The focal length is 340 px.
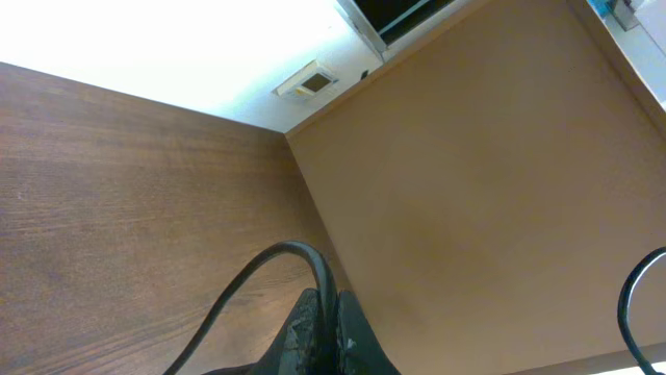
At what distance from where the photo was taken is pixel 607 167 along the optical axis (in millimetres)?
708

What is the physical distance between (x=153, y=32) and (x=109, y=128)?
0.167m

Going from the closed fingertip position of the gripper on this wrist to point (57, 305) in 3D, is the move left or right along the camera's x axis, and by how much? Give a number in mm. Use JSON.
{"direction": "left", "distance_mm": 308}

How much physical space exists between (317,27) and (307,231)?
1.642 ft

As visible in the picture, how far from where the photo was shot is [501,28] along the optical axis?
2.674ft

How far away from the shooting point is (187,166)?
646 mm

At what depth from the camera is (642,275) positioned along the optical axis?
68.2 cm

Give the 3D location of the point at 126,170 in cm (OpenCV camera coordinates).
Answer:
(-32.6, -2.8, 52.7)

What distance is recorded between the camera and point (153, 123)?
62.3 centimetres

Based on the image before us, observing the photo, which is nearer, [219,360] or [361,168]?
[219,360]

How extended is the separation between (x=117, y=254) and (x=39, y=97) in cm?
24.6

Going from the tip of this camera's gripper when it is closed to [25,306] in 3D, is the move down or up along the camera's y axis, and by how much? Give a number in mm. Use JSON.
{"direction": "down", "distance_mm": 90}

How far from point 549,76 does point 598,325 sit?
0.554 m

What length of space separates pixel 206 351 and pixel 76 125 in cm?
38.5

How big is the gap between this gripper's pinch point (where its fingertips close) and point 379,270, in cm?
87.5

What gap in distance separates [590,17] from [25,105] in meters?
1.019

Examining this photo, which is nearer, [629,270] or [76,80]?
[76,80]

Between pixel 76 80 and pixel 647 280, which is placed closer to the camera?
pixel 76 80

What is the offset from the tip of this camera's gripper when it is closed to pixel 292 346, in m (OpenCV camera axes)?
(-0.007, -0.004, -0.032)

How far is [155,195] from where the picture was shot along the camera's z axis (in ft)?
1.815

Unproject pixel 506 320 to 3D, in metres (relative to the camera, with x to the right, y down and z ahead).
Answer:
(0.408, 0.312, 0.792)

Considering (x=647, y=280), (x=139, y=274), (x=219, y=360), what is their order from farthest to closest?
1. (x=647, y=280)
2. (x=219, y=360)
3. (x=139, y=274)

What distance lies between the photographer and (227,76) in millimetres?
684

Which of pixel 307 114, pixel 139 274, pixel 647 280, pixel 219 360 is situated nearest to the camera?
pixel 139 274

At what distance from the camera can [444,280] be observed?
859mm

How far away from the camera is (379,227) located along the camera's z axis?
0.942 metres

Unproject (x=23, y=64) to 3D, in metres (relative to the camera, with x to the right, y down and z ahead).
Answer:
(-0.429, -0.172, 0.463)
